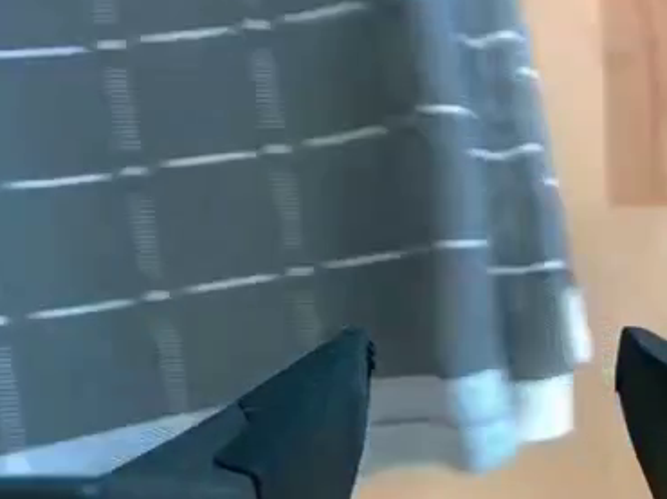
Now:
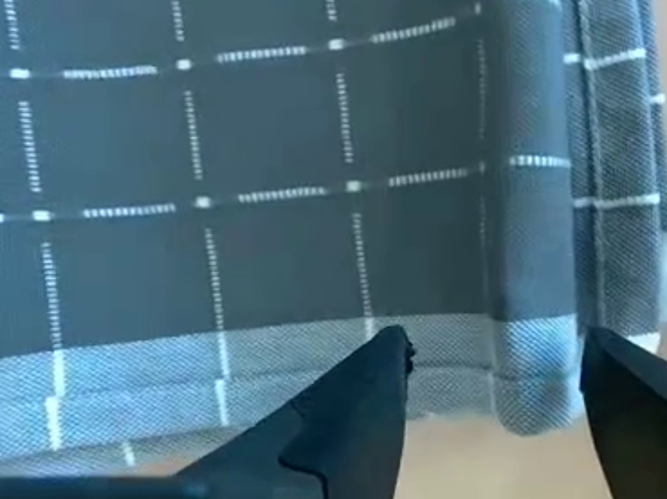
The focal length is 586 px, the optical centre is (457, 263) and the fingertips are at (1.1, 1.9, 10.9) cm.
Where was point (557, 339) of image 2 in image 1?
[493, 389]
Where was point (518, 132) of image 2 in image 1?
[443, 219]
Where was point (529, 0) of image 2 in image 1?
[446, 115]
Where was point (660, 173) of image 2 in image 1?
[560, 241]
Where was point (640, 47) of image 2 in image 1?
[534, 142]
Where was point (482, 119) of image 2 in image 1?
[414, 208]
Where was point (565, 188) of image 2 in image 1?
[485, 261]
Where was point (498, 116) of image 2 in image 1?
[422, 203]
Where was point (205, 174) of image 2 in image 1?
[155, 270]
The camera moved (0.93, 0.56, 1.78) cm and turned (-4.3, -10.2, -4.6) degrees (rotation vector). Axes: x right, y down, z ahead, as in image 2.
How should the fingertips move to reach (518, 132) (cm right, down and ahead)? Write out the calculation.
Match in image 1: (443, 219)
Lens distortion: small
Corrected for the turn = (443, 219) rotated by (4.3, 10.2, 4.6) degrees = (554, 177)
Shift in y = 177 - 132 = 45 px
Pixels from centre = 177 - 263 = -86 px
Depth = (focal length × move down - pixels from centre × move ahead) / shift = (586 × 0.56 - (-86) × 1.78) / 45 = (328.16 - (-153.08)) / 45 = 481.24 / 45 = 10.7 cm
Right of the camera = (x - centre x) × depth / focal length = (518 - 457) × 10.7 / 586 = 1.1 cm
Down from the camera = (y - centre y) × depth / focal length = (132 - 263) × 10.7 / 586 = -2.4 cm
From the fingertips = (right, down, depth) - fingertips = (1.1, -2.4, 10.7) - (1.1, 1.9, 10.9) = (0.0, -4.3, -0.2) cm
If I closed now, would that point be between the fingertips? no
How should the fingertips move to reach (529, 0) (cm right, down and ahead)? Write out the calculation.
Match in image 1: (446, 115)
Lens distortion: small
Corrected for the turn = (446, 115) rotated by (4.3, 10.2, 4.6) degrees = (566, 68)
Shift in y = 68 - 0 = 68 px
Pixels from centre = 68 - 263 = -195 px
Depth = (focal length × move down - pixels from centre × move ahead) / shift = (586 × 0.56 - (-195) × 1.78) / 68 = (328.16 - (-347.1)) / 68 = 675.26 / 68 = 9.9 cm
Right of the camera = (x - centre x) × depth / focal length = (529 - 457) × 9.9 / 586 = 1.2 cm
Down from the camera = (y - centre y) × depth / focal length = (0 - 263) × 9.9 / 586 = -4.4 cm
From the fingertips = (right, down, depth) - fingertips = (1.2, -4.4, 9.9) - (1.1, 1.9, 10.9) = (0.1, -6.3, -1.0) cm
If I closed now, would that point be between the fingertips? no
